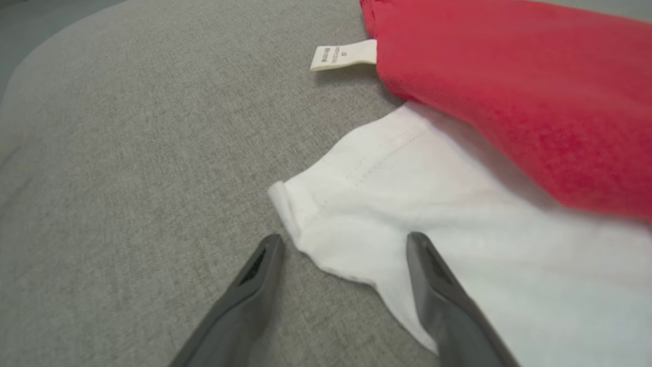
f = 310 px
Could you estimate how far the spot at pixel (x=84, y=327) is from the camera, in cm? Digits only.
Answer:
10.0
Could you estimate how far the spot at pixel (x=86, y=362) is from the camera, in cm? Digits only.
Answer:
9.3
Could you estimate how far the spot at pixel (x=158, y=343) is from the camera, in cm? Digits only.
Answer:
9.4
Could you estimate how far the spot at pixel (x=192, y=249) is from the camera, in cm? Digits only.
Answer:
11.4
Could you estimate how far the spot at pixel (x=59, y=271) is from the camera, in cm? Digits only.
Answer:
11.4
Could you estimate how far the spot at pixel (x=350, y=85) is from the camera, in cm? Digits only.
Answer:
17.2
